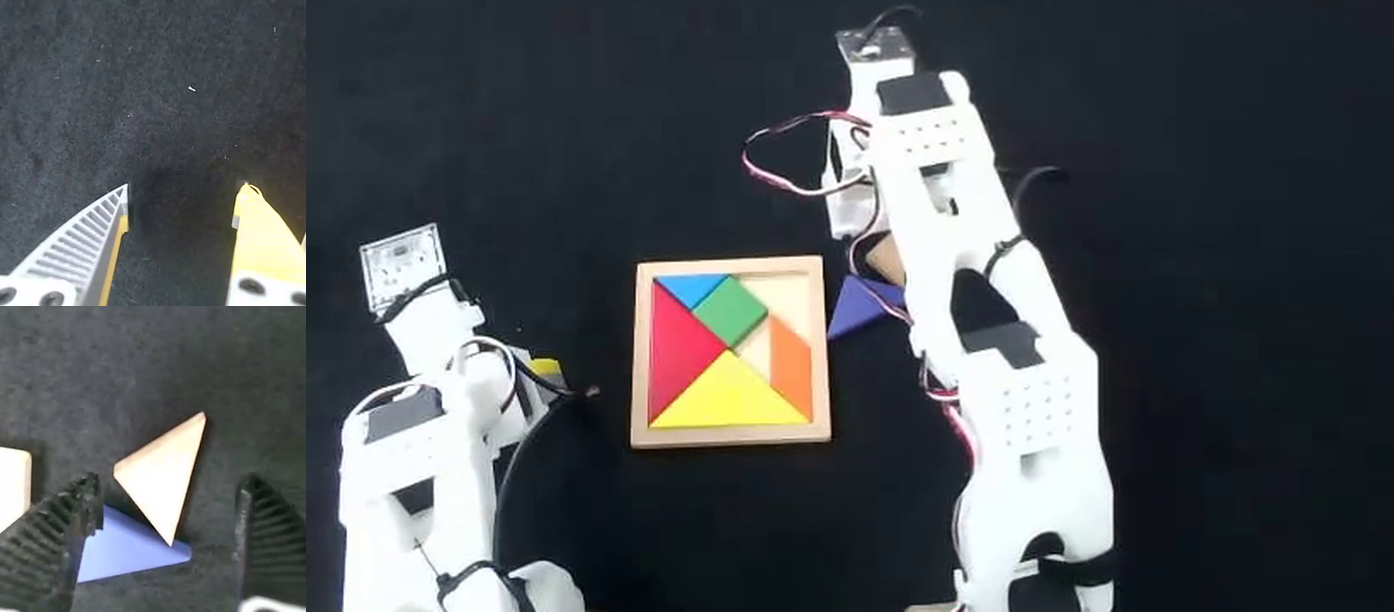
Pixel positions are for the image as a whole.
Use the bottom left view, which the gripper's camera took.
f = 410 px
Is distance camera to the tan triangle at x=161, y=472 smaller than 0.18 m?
yes
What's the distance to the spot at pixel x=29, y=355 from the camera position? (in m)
~0.123 m
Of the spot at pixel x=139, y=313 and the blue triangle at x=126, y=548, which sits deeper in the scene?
the blue triangle at x=126, y=548
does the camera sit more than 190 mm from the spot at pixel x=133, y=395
no
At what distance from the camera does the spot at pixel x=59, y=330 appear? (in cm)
~11.9 cm
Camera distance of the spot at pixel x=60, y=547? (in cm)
~9.7 cm
